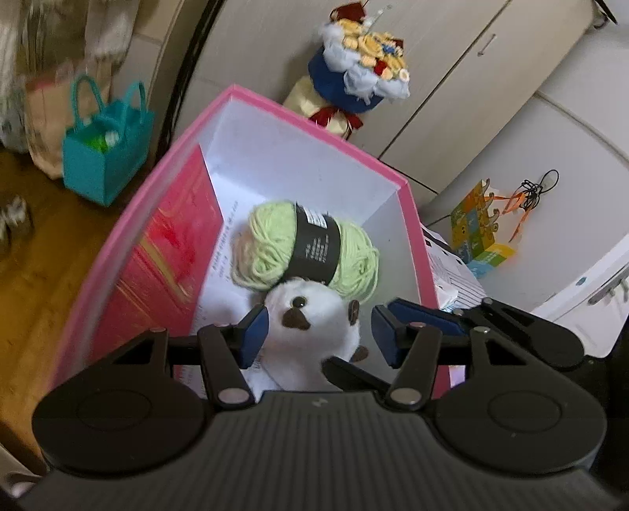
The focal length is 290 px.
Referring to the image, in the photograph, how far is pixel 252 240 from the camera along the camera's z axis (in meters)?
0.216

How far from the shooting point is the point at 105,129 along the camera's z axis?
67.9cm

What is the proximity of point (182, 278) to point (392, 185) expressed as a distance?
225mm

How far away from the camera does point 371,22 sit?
0.547 m

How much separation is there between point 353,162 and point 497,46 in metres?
0.898

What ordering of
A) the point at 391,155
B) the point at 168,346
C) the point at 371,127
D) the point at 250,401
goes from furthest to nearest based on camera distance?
the point at 391,155
the point at 371,127
the point at 168,346
the point at 250,401

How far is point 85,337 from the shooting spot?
89 millimetres

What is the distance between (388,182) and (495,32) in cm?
87.4

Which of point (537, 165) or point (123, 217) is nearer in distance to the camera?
point (123, 217)

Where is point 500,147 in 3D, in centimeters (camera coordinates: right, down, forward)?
(72.0, -37.6, 95.0)

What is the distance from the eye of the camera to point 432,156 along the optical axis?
1.031 meters

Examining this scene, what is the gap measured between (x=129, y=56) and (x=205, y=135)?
962 millimetres

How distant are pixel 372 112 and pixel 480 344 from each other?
948mm

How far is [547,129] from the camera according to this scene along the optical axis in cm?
75.9

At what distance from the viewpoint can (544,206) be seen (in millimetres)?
710

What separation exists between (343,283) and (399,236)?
77 mm

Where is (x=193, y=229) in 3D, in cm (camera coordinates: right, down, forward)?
(-9.4, -1.0, 20.7)

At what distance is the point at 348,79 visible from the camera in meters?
0.554

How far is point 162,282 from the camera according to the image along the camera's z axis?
164mm

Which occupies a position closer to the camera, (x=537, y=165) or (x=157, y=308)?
(x=157, y=308)

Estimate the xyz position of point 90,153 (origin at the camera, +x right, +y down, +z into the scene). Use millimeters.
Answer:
(-586, -230, 563)

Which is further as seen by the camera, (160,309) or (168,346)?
(160,309)

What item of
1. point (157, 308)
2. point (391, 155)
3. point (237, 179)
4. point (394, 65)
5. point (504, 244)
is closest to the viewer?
point (157, 308)
